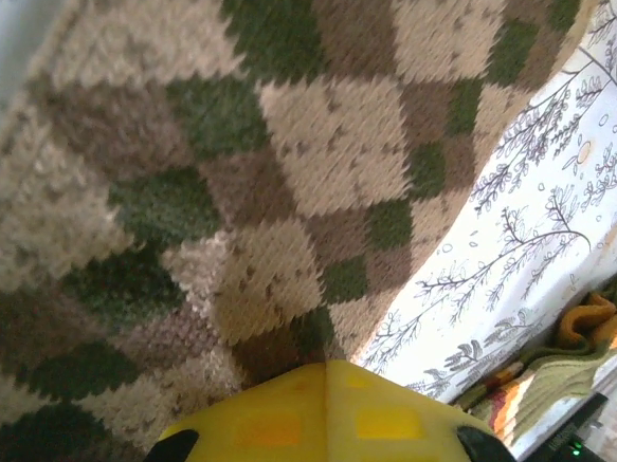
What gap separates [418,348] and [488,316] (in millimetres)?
42

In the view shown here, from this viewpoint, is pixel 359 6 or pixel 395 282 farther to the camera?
pixel 395 282

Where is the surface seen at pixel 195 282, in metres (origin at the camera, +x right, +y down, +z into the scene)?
(-0.019, 0.009, 0.069)

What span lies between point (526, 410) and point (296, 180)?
0.217 m

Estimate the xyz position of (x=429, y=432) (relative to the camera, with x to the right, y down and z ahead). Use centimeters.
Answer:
(1.8, 3.1, 6.2)

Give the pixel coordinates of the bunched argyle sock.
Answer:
(555,371)

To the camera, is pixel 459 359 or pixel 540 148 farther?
pixel 459 359

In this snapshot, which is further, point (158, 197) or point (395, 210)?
point (395, 210)

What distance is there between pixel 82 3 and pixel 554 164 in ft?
0.476

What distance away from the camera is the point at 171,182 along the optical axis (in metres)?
0.060

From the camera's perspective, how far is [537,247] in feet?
0.528

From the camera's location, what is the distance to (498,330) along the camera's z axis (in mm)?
173

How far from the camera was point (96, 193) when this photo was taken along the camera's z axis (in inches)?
2.18

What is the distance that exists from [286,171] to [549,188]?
11.9 cm

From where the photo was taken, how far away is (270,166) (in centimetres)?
6.8

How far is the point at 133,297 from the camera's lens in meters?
0.064

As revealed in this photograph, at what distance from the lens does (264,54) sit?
0.060 metres

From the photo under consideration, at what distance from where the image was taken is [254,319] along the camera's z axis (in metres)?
0.080
